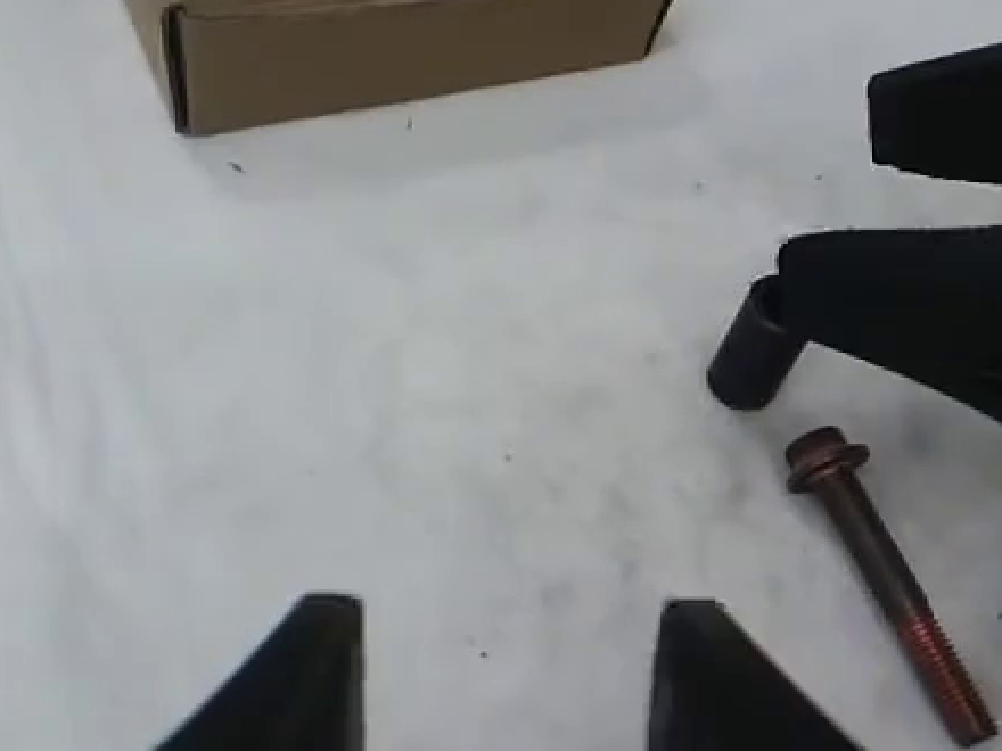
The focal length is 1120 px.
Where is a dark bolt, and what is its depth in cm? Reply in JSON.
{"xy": [823, 458], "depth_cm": 25.6}
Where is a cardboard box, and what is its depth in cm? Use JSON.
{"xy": [265, 26], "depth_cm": 27.9}
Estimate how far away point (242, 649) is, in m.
0.22
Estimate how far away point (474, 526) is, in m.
0.24
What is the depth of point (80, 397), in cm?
24.7
